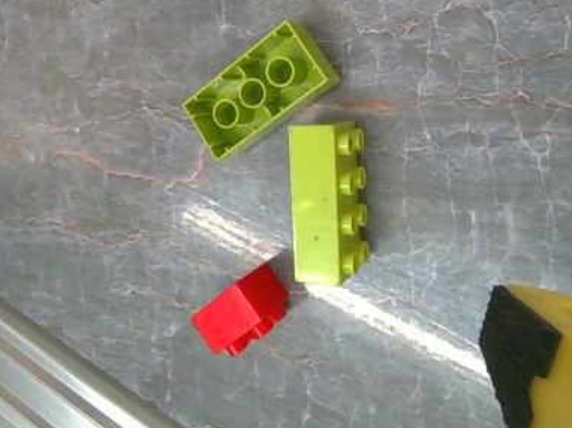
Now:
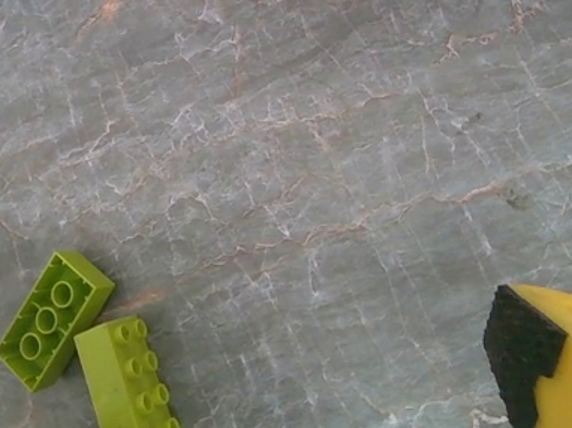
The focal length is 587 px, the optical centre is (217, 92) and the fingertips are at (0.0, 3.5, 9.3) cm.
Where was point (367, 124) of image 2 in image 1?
out of view
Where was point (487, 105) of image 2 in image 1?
out of view
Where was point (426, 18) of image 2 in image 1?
out of view
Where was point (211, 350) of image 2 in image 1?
[436, 192]
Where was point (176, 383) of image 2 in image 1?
[378, 208]
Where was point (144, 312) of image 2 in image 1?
[365, 121]
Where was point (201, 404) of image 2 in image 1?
[401, 240]
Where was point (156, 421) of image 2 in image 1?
[353, 243]
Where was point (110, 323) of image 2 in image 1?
[334, 128]
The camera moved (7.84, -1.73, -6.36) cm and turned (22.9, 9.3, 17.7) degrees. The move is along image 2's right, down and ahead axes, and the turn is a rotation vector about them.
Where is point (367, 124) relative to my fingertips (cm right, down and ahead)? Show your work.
Same point in image 1: out of view, so can't triangulate
Depth by eye ≈ 28.2 cm
Right of the camera = (x - centre x) * depth / focal length = (367 - 217) * 28.2 / 587 = 7.2 cm
Down from the camera = (y - centre y) * depth / focal length = (124 - 92) * 28.2 / 587 = 1.5 cm
Offset = (right, down, depth) - fingertips = (7.2, 1.5, 28.2) - (0.0, 3.5, 9.3) = (7.2, -2.0, 18.9) cm
Between the fingers? no
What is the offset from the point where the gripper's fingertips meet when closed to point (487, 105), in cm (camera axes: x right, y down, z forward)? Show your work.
Same point in image 1: out of view, so can't triangulate
Depth by eye ≈ 26.4 cm
Right of the camera = (x - centre x) * depth / focal length = (487 - 217) * 26.4 / 587 = 12.1 cm
Down from the camera = (y - centre y) * depth / focal length = (105 - 92) * 26.4 / 587 = 0.6 cm
Offset = (right, down, depth) - fingertips = (12.1, 0.6, 26.4) - (0.0, 3.5, 9.3) = (12.1, -2.9, 17.1) cm
Between the fingers? no
